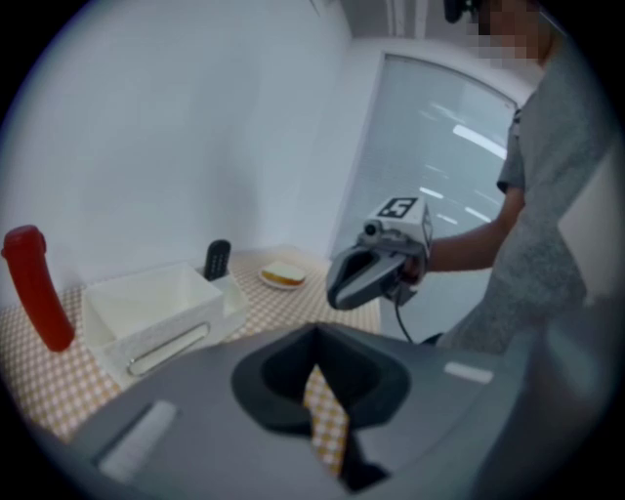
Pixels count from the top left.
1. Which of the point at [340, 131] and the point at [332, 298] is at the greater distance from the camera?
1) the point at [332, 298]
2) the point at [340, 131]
2) the point at [340, 131]
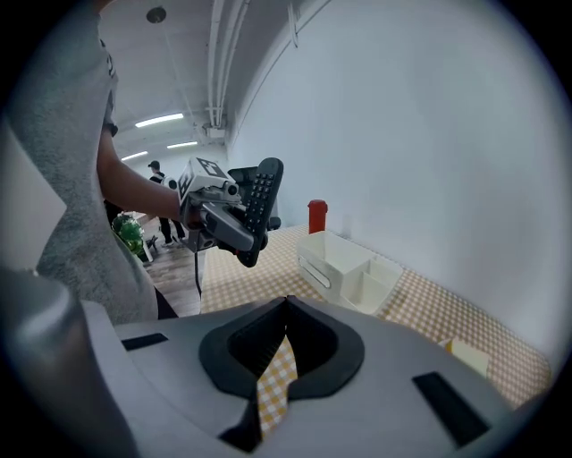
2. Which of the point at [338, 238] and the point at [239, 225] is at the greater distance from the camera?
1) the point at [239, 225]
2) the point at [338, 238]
2) the point at [338, 238]
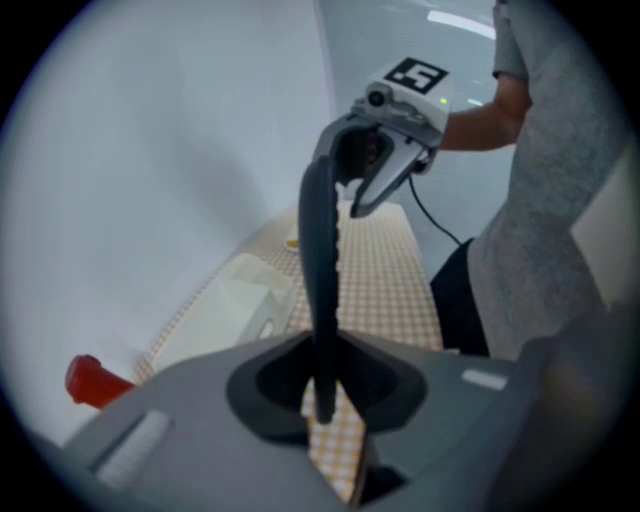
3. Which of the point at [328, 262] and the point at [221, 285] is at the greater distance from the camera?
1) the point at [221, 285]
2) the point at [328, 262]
1) the point at [221, 285]
